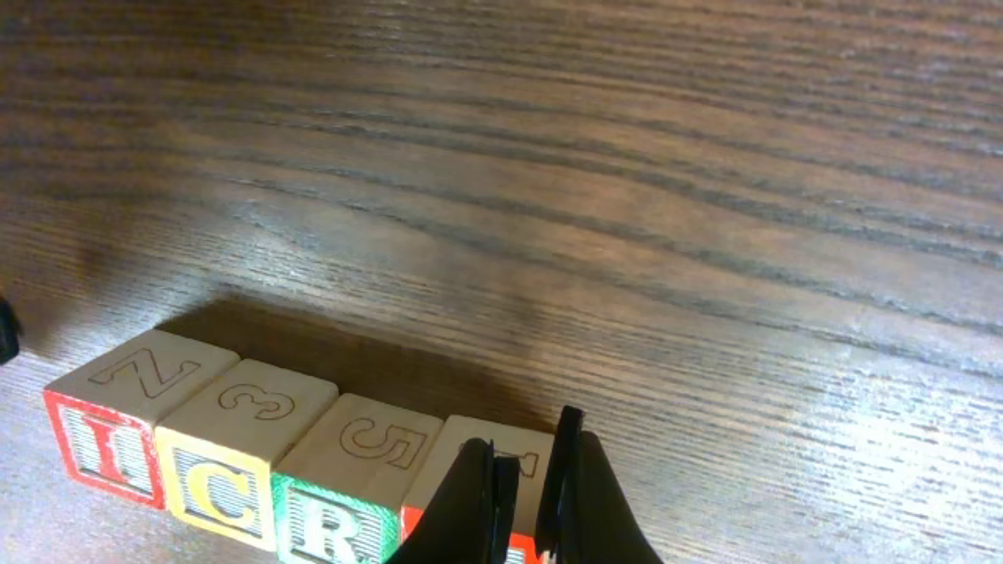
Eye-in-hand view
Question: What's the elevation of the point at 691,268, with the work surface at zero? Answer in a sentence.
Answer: Its height is 0.0cm.

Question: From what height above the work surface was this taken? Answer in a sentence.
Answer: It's 10.1cm up.

